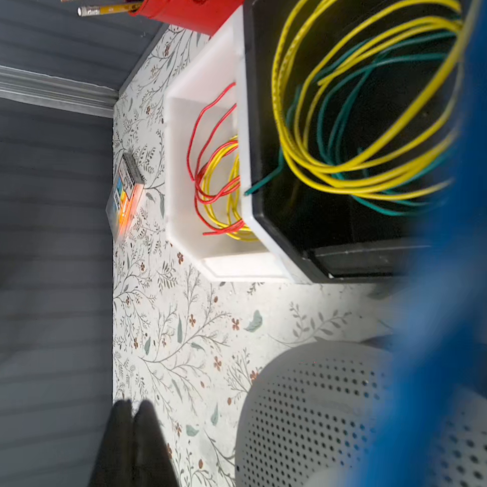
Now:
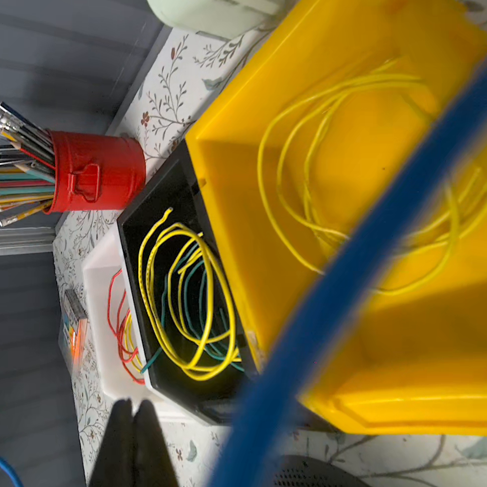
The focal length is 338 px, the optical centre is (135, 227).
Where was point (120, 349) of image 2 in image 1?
[198, 195]
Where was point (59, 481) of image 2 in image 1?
[86, 336]
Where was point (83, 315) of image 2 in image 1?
[140, 180]
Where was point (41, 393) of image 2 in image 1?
[81, 255]
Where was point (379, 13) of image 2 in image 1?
out of view
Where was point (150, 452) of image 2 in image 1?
on the gripper
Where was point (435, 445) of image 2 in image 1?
out of view
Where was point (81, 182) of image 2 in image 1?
out of view
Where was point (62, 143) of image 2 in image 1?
out of view
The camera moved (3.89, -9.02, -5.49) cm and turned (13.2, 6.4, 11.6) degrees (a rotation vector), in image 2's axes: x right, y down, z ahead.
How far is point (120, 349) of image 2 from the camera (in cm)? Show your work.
In image 1: (198, 195)
Lens distortion: small, but non-square pixels can throw off triangulation
Depth by eye ≈ 38.0 cm
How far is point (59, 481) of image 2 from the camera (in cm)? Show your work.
In image 1: (86, 336)
Lens distortion: small, but non-square pixels can throw off triangulation
Depth by eye ≈ 69.8 cm
